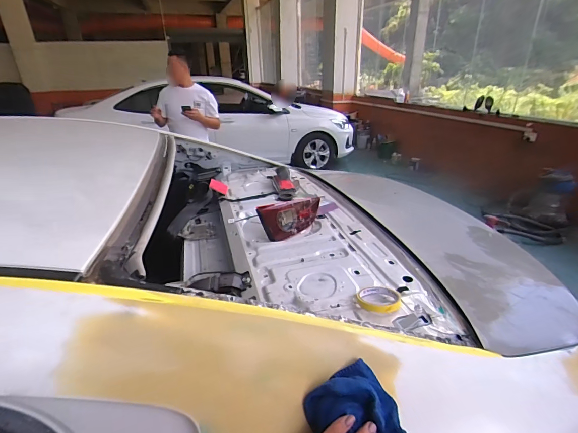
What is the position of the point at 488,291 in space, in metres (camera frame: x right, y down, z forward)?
(0.445, 0.167, 0.730)

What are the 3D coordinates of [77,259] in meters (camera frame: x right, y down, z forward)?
(-0.274, 0.055, 0.425)

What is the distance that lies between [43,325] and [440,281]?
70.5 centimetres

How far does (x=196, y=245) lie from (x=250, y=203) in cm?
24.4

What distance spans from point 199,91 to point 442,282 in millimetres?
2556

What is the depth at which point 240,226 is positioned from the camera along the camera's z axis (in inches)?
41.27

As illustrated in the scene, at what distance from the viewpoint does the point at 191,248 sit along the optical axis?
112.3 centimetres

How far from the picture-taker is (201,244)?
115.0 cm

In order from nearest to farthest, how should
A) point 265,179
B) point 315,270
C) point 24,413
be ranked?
1. point 24,413
2. point 315,270
3. point 265,179

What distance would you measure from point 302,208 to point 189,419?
0.711m

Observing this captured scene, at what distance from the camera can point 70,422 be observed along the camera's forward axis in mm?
377

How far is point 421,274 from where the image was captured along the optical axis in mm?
758

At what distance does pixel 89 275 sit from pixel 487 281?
0.801m

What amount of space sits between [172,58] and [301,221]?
87.21 inches

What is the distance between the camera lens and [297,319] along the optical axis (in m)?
0.451

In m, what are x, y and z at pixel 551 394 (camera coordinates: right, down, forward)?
(0.491, 0.333, 0.612)

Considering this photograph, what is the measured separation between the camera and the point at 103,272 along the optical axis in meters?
0.427

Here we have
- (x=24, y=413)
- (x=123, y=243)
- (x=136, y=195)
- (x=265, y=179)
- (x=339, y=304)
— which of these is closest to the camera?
(x=24, y=413)

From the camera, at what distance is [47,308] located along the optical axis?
1.184ft

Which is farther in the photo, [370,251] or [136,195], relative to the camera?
[370,251]

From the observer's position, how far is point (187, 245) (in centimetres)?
114.2

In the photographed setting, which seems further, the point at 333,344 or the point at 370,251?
the point at 370,251

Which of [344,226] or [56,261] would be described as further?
[344,226]
